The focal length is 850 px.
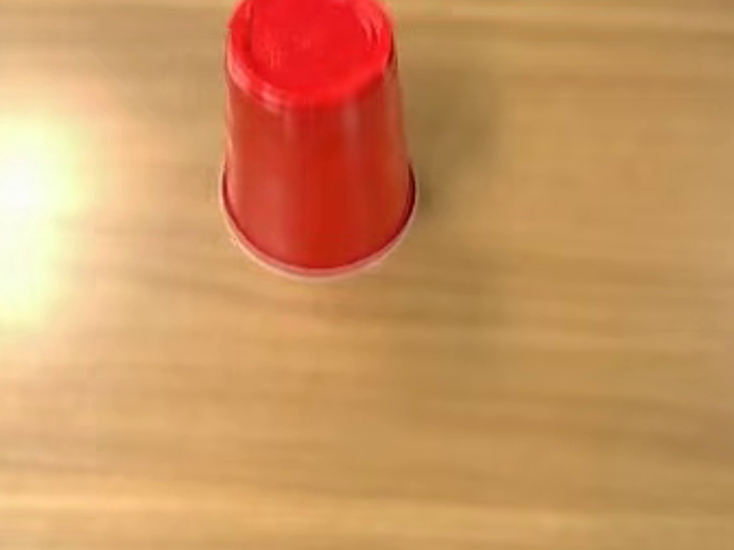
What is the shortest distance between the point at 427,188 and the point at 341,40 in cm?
12.1

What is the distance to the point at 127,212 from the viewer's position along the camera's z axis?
16.41 inches

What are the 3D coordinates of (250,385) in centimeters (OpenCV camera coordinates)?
(-5.3, 5.1, 38.4)

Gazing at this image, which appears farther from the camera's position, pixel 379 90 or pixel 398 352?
pixel 398 352

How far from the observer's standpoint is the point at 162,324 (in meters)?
0.39

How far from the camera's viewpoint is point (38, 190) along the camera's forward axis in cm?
42.0

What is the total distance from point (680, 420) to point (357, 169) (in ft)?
0.61

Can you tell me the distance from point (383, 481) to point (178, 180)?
0.589 ft

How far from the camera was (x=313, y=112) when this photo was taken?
1.029ft

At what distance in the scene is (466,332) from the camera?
0.40m

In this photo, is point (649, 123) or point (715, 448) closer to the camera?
point (715, 448)

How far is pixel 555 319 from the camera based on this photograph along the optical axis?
1.315 ft

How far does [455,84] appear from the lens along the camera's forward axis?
0.45 m

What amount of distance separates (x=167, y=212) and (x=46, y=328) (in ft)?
0.26

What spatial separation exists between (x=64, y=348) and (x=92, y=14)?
0.19m

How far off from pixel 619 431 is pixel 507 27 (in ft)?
0.73

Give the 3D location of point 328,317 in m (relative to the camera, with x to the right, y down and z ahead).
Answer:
(-0.018, 0.020, 0.398)

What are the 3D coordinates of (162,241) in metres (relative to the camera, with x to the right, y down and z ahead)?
(-0.098, -0.016, 0.411)

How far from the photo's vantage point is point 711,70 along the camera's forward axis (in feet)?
1.51

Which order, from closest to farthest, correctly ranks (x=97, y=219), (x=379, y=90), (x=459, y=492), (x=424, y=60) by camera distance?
(x=379, y=90) → (x=459, y=492) → (x=97, y=219) → (x=424, y=60)

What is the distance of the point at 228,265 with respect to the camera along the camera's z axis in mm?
407

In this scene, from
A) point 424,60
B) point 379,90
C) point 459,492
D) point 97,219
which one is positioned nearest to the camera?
point 379,90
